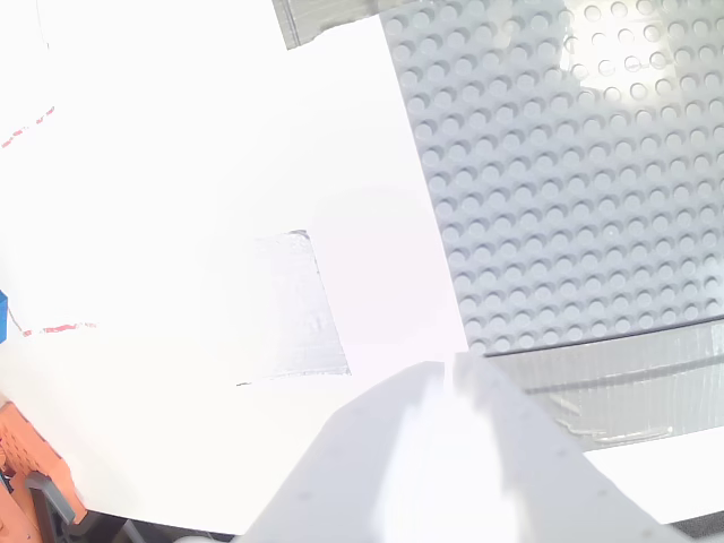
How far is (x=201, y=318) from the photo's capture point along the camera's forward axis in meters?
0.23

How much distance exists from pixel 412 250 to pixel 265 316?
0.06 meters

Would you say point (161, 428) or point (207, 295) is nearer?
point (207, 295)

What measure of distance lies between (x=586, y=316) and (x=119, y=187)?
0.17 meters

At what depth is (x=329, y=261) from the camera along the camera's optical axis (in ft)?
0.67

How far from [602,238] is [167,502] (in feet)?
0.83

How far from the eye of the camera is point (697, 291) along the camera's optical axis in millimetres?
176

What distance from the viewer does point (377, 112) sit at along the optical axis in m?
0.18

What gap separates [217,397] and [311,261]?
3.15 inches

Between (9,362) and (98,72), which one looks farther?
(9,362)

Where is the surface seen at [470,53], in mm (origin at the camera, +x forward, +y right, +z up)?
(168, 21, 55)

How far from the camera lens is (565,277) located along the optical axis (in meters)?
0.19

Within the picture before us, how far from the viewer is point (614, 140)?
6.57 inches

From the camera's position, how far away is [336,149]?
0.619 feet

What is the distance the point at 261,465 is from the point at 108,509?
0.15 metres

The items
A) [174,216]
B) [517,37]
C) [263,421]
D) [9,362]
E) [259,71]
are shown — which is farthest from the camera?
[9,362]

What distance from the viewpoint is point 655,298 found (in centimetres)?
18.1

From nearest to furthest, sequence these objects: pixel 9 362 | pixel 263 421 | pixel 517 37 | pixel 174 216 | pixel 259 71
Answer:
pixel 517 37, pixel 259 71, pixel 174 216, pixel 263 421, pixel 9 362

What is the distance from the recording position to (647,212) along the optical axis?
172 mm

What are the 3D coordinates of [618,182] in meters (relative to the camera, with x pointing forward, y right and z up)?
(0.171, 0.065, 0.019)

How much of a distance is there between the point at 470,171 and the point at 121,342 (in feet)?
0.55

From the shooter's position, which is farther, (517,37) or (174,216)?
(174,216)

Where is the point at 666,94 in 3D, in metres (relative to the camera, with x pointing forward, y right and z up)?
(0.157, 0.078, 0.044)
